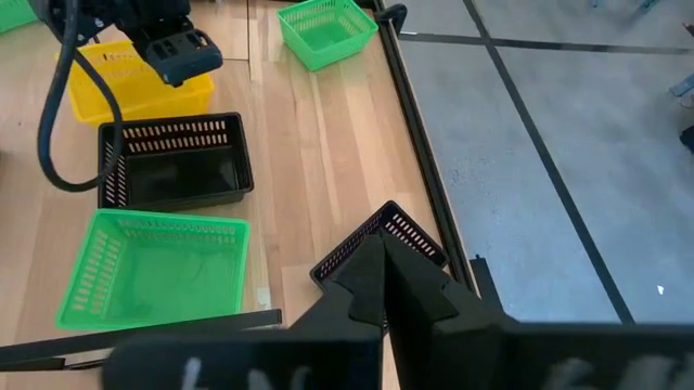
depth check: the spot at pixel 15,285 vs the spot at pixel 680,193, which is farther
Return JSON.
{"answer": "spot at pixel 680,193"}
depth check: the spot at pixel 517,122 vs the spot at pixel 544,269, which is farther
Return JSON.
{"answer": "spot at pixel 517,122"}
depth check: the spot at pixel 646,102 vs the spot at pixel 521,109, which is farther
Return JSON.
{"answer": "spot at pixel 646,102"}
